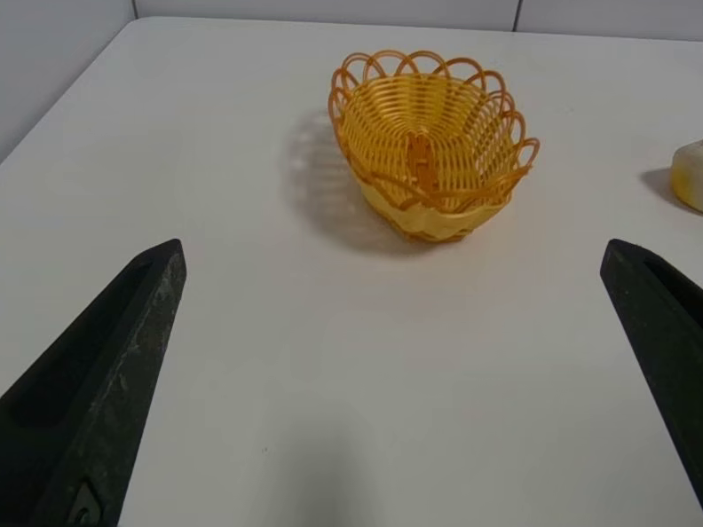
For this photo, is the point at (385,378) or the point at (519,225) closer to the camera?
[A] the point at (385,378) [B] the point at (519,225)
[A]
For this photo, is the point at (553,328) or the point at (628,109) closer to the camera?
[A] the point at (628,109) [B] the point at (553,328)
[B]
For this photo, is the point at (639,470) or the point at (627,363) closer to the camera?
[A] the point at (627,363) [B] the point at (639,470)
[B]
Quick one: depth of the point at (628,138)?
[A] 27.7 centimeters [B] 44.0 centimeters
[B]
Compute the norm of the vector from the point at (385,378) to the point at (628,138).
[A] 30.2 centimeters [B] 55.9 centimeters [C] 16.3 centimeters
[A]
